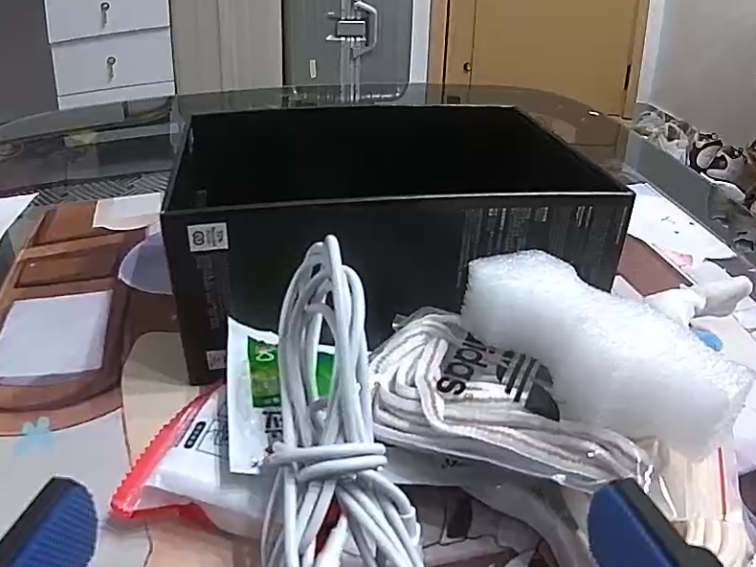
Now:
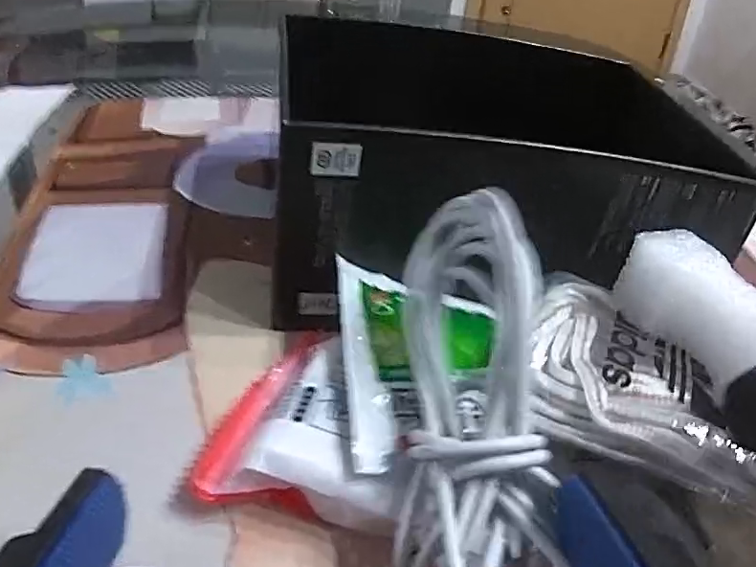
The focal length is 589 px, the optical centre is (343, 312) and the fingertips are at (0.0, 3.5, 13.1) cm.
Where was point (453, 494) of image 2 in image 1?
[297, 494]
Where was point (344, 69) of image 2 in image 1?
[229, 158]
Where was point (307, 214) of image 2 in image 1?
[195, 284]
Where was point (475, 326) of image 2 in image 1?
[328, 359]
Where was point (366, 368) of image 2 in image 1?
[244, 400]
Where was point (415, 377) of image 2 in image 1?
[282, 404]
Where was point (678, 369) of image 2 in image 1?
[521, 373]
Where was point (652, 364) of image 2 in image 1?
[493, 372]
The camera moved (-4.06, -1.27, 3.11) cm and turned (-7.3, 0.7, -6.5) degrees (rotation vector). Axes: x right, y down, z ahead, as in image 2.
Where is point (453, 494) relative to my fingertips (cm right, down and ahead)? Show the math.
Same point in image 1: (297, 494)
Lens distortion: small
Corrected for the turn = (297, 494) rotated by (7.3, -0.7, 6.5) degrees = (276, 408)
Disparity in x = 276 - 453 = -177 px
Pixels from centre = 276 - 343 = -67 px
Depth = (focal length * move right - pixels from centre * move ahead) / disparity = (589 * (-4.06) - (-67) * 3.11) / (-177) = (-2391.34 - (-208.37)) / (-177) = -2182.97 / (-177) = 12.3 cm
Right of the camera ≈ 2.4 cm
Down from the camera ≈ 4.0 cm
Offset = (right, down, depth) - fingertips = (2.4, 4.0, 12.3) - (0.0, 3.5, 13.1) = (2.4, 0.5, -0.8) cm
Between the fingers? maybe
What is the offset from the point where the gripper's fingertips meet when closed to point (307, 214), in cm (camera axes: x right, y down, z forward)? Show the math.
Same point in image 1: (195, 284)
Lens distortion: small
Corrected for the turn = (195, 284) rotated by (7.3, -0.7, 6.5) degrees = (193, 190)
Disparity in x = 193 - 307 = -114 px
Pixels from centre = 193 - 343 = -150 px
Depth = (focal length * move right - pixels from centre * move ahead) / disparity = (589 * (-4.06) - (-150) * 3.11) / (-114) = (-2391.34 - (-466.5)) / (-114) = -1924.84 / (-114) = 16.9 cm
Right of the camera = (x - centre x) * depth / focal length = (307 - 343) * 16.9 / 589 = -1.0 cm
Down from the camera = (y - centre y) * depth / focal length = (214 - 312) * 16.9 / 589 = -2.8 cm
Offset = (right, down, depth) - fingertips = (-1.0, -2.8, 16.9) - (0.0, 3.5, 13.1) = (-1.0, -6.3, 3.8) cm
Between the fingers? no
